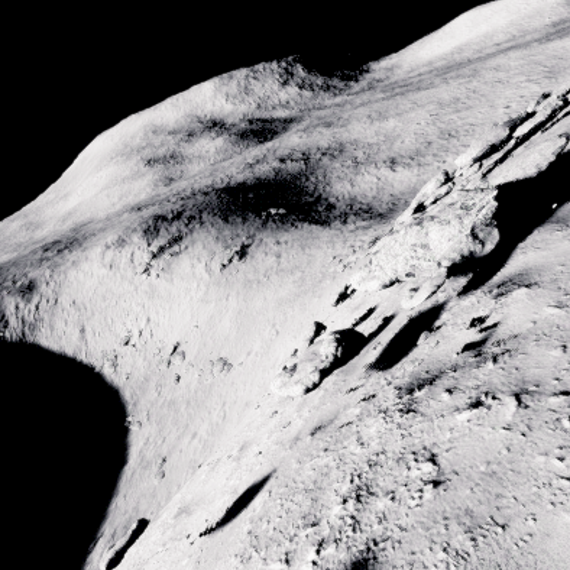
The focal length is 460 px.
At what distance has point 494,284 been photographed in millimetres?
3800

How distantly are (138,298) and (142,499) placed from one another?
1283 inches

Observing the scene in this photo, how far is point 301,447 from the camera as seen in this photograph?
14.5 ft

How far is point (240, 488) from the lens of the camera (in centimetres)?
495

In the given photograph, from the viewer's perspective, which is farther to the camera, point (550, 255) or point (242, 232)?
point (242, 232)

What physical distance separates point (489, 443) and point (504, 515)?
16.3 inches

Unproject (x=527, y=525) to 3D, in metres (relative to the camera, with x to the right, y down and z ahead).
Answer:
(0.88, 0.87, 1.58)

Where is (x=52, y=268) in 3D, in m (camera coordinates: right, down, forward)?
(-34.86, -2.50, 75.03)

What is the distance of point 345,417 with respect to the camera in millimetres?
4096

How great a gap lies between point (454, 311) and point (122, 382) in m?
56.6

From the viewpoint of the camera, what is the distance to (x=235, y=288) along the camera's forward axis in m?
54.9

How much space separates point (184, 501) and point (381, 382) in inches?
169

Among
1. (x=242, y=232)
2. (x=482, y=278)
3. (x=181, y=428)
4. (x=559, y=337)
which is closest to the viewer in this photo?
(x=559, y=337)

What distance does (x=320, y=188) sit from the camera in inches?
2938

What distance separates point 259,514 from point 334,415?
43.2 inches

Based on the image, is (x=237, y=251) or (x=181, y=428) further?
(x=237, y=251)

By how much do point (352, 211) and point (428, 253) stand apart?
184 feet

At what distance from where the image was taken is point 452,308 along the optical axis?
4.20m

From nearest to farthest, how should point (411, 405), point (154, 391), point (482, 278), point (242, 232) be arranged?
point (411, 405)
point (482, 278)
point (154, 391)
point (242, 232)

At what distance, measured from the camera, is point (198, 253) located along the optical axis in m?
63.5

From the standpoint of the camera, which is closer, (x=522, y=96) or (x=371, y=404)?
(x=371, y=404)

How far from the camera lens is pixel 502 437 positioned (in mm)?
2024

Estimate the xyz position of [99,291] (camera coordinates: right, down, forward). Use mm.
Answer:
(-24965, 916, 66517)
